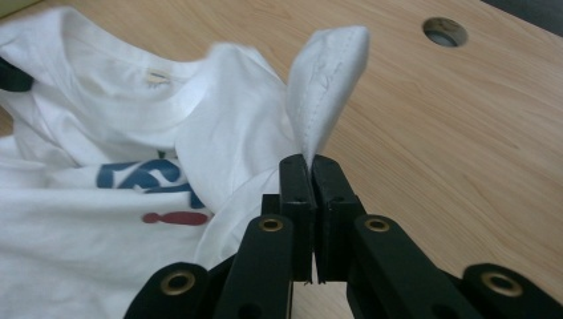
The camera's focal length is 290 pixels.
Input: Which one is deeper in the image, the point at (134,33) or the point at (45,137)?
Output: The point at (134,33), I'd say.
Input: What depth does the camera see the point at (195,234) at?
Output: I'd estimate 194 mm.
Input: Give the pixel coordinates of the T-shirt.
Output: (120,200)
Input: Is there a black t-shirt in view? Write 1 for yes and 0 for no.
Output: 0
